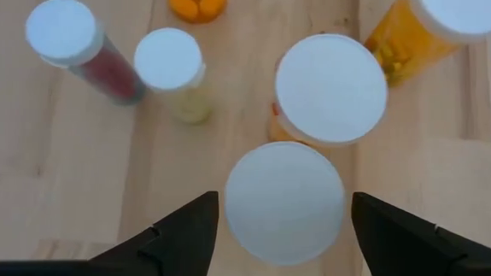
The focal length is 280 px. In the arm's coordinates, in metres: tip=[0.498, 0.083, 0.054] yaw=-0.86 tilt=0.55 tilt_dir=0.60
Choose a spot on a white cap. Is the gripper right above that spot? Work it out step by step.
White cap: at (284, 190)
Spot straight below the gripper: (289, 201)
Error right in the image ≈ -0.002 m
Error up in the image ≈ 0.003 m
Image right, in the arm's axes = (cos(yaw), sin(yaw)) = (cos(-0.86), sin(-0.86)) = (0.652, -0.758)
Image up, in the arm's axes = (-sin(yaw), cos(yaw)) = (0.758, 0.652)
Move = error right × image right + error up × image up = -0.002 × (0.652, -0.758) + 0.003 × (0.758, 0.652) = (0.001, 0.003) m
Goal = tip + move = (0.498, 0.083) + (0.001, 0.003) = (0.499, 0.086) m
Length of the move = √(0.001² + 0.003²) = 0.003 m
Lined up (within 0.02 m)? 0.003 < 0.02, so yes
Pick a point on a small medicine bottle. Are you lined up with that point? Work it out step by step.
Small medicine bottle: at (168, 62)
Spot straight below the gripper: (289, 201)
Error right in the image ≈ -0.048 m
Error up in the image ≈ 0.055 m
Image right, in the arm's axes = (cos(yaw), sin(yaw)) = (cos(-0.86), sin(-0.86)) = (0.652, -0.758)
Image up, in the arm's axes = (-sin(yaw), cos(yaw)) = (0.758, 0.652)
Move = error right × image right + error up × image up = -0.048 × (0.652, -0.758) + 0.055 × (0.758, 0.652) = (0.010, 0.072) m
Goal = tip + move = (0.498, 0.083) + (0.010, 0.072) = (0.508, 0.155) m
Length of the move = √(0.010² + 0.072²) = 0.073 m
Lined up (within 0.02 m)? 0.073 ≥ 0.02, so no
